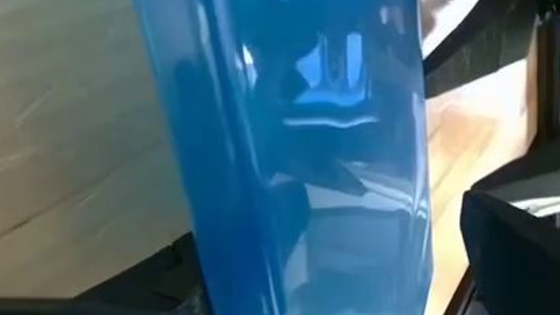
Find the depth of point <559, 304>. Answer in cm. I'd estimate 6.6cm.
How far is point <372, 63> from me, looking through this camera? Answer in cm. Point <372, 63> sits about 12.3cm away.
Point <461, 69> is how far from the camera? Answer in cm. About 19.3cm from the camera.
Point <361, 29>: more than 5cm from the lens or not? (Y/N) Y
Point <522, 273> is how far from the camera? Answer in cm. That's 7.5cm.
Give me the range from the camera to point <293, 35>. Answer in cm. It's roughly 9.2cm from the lens.
Work out how far point <247, 208> is from point <361, 29>. Answer in cm. Straight line: 6.4cm.
Looking at this photo, what's the depth of point <247, 208>? Answer in cm. About 8.0cm from the camera.
